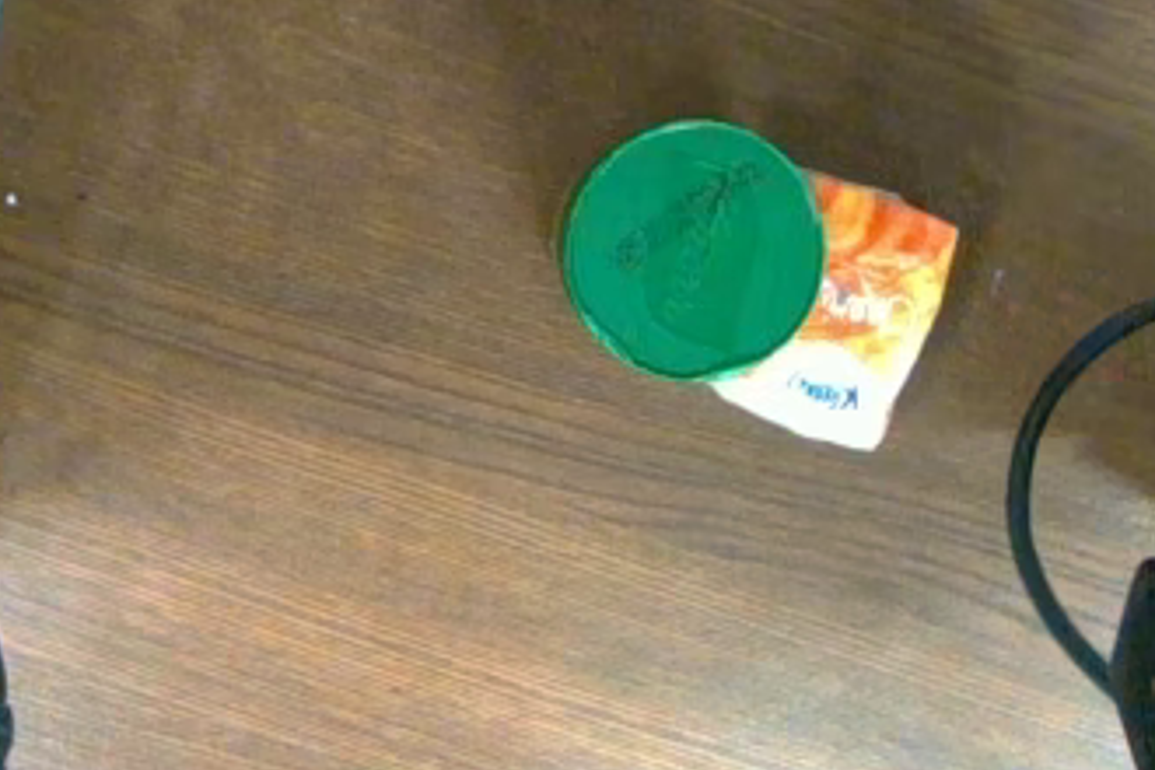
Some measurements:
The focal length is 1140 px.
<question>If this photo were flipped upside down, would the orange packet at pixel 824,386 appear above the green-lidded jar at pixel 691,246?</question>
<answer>Yes.</answer>
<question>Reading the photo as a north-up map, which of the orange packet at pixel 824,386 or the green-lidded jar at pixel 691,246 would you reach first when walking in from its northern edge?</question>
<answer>The green-lidded jar.</answer>
